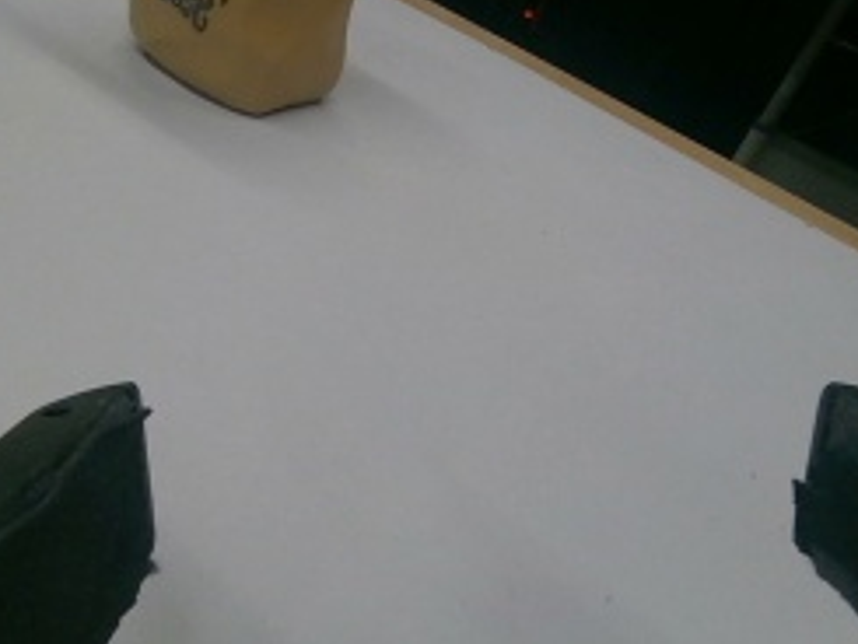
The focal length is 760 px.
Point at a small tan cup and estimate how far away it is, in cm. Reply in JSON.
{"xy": [246, 15], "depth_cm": 26.4}
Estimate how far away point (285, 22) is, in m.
0.270
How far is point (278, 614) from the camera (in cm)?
14.2
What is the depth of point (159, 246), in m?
0.215
